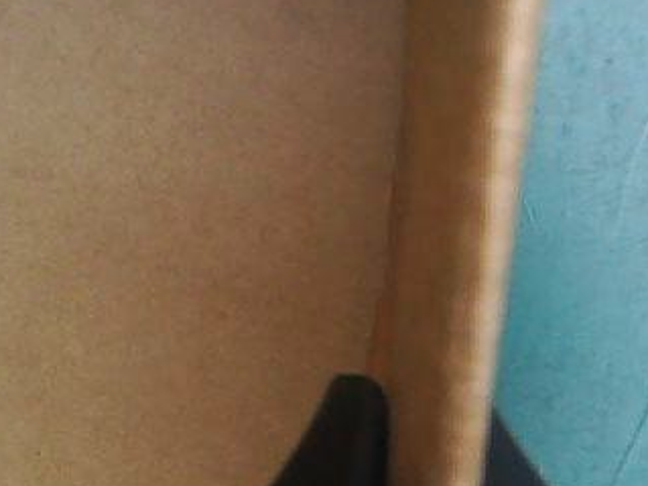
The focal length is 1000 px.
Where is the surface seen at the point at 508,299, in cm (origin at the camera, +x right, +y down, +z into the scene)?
(4.7, 1.4, 25.3)

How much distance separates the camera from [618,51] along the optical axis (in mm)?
246

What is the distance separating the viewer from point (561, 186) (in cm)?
25.0

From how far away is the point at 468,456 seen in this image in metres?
0.085

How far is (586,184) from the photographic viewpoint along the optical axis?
0.249 m

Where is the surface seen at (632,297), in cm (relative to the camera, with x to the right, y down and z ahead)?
(7.8, 1.4, 25.0)

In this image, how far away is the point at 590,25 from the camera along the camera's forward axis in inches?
9.72

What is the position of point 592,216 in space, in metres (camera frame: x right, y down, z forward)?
(0.068, -0.007, 0.250)

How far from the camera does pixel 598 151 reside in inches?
9.78

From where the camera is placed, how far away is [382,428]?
106mm

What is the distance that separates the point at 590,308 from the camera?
25.1cm

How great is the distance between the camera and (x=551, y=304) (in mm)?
252
